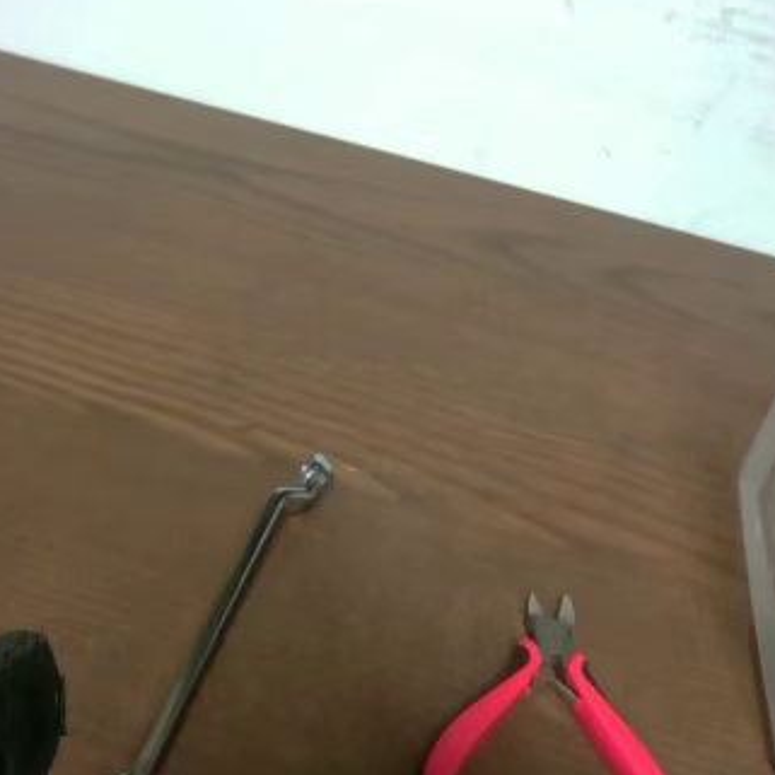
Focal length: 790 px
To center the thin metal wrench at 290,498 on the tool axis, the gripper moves 6 cm left and 10 cm down.
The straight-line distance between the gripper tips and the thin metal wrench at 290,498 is 23 cm.
